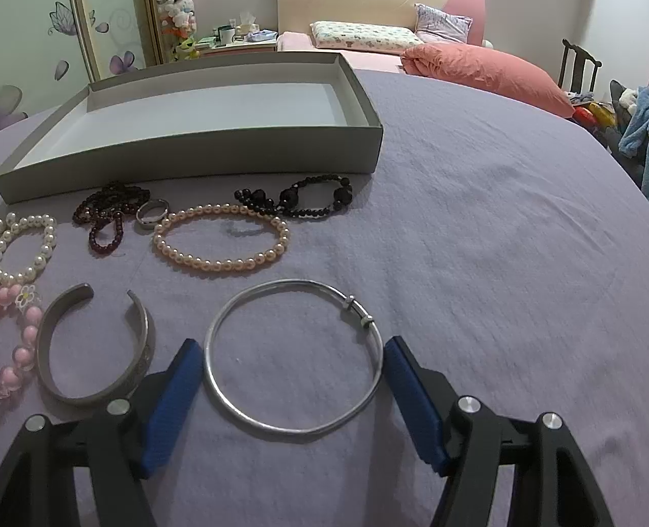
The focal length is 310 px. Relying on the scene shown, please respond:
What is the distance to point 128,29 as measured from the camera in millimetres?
1171

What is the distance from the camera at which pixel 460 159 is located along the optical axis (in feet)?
0.736

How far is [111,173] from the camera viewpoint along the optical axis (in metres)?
0.171

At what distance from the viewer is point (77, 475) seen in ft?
0.241

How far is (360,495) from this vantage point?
0.087 meters

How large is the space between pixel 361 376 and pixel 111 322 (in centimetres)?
11.5

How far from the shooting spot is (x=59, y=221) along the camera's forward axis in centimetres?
15.8

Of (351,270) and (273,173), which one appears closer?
(351,270)

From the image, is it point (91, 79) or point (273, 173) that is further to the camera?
point (91, 79)

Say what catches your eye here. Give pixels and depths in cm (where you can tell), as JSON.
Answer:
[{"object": "dark red bead strand", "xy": [105, 230]}, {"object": "silver ring", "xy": [152, 213]}, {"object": "open grey metal cuff", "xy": [112, 390], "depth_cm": 9.8}, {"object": "black bead bracelet", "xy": [296, 197]}, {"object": "shallow grey box", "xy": [174, 164], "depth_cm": 17.4}, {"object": "lilac sheet", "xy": [474, 220], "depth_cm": 17.9}]

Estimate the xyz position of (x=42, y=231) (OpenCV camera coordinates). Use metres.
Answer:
(-0.197, -0.024, 0.152)

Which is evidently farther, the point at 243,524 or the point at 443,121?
the point at 443,121

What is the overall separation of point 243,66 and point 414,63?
49.01 inches

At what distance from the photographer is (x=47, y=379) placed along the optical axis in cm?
9.4

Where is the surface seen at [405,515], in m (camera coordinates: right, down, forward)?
(0.032, 0.089, 0.082)

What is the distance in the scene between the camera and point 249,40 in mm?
1511

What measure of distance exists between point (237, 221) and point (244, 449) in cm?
11.5

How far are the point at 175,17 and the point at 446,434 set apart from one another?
7.284ft
